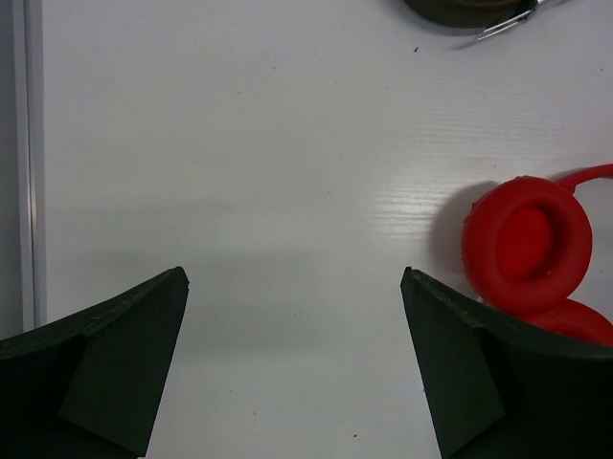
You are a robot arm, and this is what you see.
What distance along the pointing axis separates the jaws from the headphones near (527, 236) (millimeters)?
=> 77 millimeters
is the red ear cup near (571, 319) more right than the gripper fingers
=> Yes
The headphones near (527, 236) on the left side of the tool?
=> No
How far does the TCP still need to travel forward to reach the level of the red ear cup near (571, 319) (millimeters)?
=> 30 millimeters
